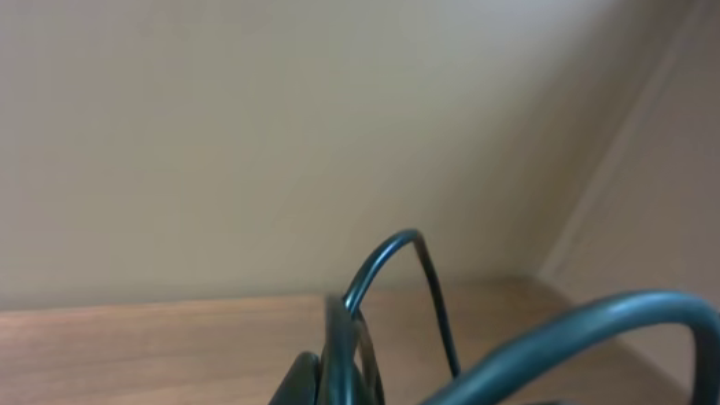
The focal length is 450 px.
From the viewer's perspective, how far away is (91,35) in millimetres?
402

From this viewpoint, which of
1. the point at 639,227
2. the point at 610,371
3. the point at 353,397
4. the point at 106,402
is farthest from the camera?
the point at 639,227

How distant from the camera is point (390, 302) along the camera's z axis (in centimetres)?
72.3

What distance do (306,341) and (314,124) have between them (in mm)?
281

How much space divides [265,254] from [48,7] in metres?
0.370

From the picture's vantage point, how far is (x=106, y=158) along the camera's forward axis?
45.6cm

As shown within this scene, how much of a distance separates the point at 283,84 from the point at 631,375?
28.38 inches

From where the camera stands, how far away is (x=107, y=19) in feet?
1.320

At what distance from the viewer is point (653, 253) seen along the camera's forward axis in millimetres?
816

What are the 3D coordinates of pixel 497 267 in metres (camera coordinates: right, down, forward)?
(0.274, 0.130, 0.909)

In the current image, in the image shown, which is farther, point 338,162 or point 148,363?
point 338,162

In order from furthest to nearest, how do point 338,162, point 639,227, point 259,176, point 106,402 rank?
point 639,227 > point 338,162 > point 259,176 > point 106,402

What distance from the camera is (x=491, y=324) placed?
75.4cm

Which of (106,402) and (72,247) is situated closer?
(106,402)

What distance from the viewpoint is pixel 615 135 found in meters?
0.887

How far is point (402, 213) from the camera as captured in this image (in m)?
0.709

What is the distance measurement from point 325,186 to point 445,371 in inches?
11.88

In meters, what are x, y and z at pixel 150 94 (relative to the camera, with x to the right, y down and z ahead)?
(-0.218, -0.112, 0.450)

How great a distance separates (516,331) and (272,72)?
0.577 m

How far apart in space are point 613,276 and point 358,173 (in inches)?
22.54

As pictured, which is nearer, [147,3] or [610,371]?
[147,3]

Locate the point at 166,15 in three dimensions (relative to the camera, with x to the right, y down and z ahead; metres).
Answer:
(-0.189, -0.182, 0.426)

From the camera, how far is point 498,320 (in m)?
0.775
